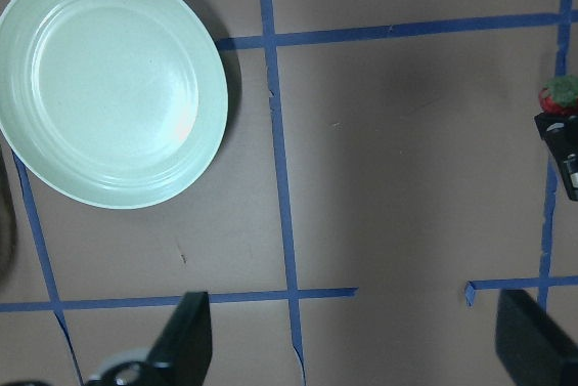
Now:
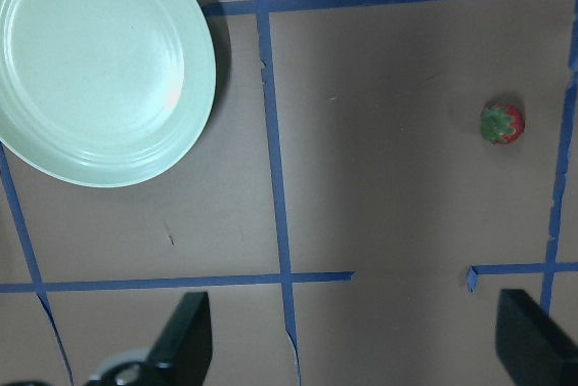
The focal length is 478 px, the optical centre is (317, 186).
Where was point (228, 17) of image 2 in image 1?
[239, 51]
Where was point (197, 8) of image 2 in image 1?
[211, 43]
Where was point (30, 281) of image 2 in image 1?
[48, 299]
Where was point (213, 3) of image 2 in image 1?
[225, 38]
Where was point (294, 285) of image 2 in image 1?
[300, 301]
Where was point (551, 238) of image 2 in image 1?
[544, 253]
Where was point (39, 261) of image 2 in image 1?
[57, 280]
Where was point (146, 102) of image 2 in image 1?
[162, 129]
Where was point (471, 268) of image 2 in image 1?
[469, 283]
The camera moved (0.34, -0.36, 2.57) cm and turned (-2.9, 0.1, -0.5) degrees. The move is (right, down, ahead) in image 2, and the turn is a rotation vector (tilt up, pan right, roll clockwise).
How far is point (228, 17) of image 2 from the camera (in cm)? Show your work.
In image 1: (239, 51)
Lens distortion: small
With the camera's turn undone = (239, 51) rotated by (2.9, -0.1, 0.5) degrees = (238, 24)
Disparity in x = 238 - 228 = 10 px
Pixels from centre = 238 - 317 = -79 px
Depth = (focal length * move right - pixels from centre * move ahead) / disparity = (478 * 0.34 - (-79) * 2.57) / 10 = (162.52 - (-203.03)) / 10 = 365.55 / 10 = 36.6 cm
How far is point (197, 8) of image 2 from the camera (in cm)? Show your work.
In image 1: (211, 43)
Lens distortion: small
With the camera's turn undone = (211, 43) rotated by (2.9, -0.1, 0.5) degrees = (210, 15)
Disparity in x = 210 - 197 = 13 px
Pixels from centre = 210 - 317 = -107 px
Depth = (focal length * move right - pixels from centre * move ahead) / disparity = (478 * 0.34 - (-107) * 2.57) / 13 = (162.52 - (-274.99)) / 13 = 437.51 / 13 = 33.7 cm
